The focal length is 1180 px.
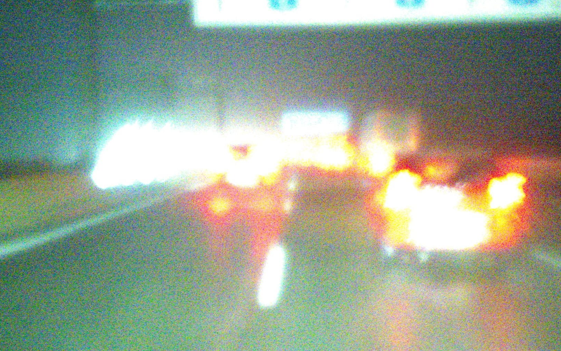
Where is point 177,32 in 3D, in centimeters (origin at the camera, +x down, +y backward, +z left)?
(-436, -3636, 317)

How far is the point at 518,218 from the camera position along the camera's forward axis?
12793 millimetres

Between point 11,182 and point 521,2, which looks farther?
point 521,2

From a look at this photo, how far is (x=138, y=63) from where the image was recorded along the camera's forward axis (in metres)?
36.4

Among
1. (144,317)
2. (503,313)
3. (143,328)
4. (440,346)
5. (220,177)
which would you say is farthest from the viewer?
(220,177)

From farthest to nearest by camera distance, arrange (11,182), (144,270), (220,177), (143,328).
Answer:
(220,177)
(11,182)
(144,270)
(143,328)

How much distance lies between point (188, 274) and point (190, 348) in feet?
16.1

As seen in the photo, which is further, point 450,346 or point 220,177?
point 220,177

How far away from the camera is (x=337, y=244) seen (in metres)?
36.6

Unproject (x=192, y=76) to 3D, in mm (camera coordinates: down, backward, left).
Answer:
(-3057, -36549, 2727)

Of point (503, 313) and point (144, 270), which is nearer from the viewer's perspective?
point (503, 313)

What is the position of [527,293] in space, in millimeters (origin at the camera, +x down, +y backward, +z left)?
(1257, -12696, -2650)

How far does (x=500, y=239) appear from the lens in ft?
41.8

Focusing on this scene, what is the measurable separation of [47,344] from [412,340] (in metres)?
2.83

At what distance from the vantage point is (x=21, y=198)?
73.4 feet

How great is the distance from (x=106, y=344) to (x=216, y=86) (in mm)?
27852

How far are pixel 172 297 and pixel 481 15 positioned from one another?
26030 millimetres

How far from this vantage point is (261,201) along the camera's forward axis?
3674cm

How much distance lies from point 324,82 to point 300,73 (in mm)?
808

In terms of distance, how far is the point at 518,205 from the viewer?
12.8 m

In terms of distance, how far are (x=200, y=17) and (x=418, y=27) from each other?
6724 mm

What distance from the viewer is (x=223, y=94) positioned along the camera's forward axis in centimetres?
3678

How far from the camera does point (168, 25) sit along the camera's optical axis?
36608 mm
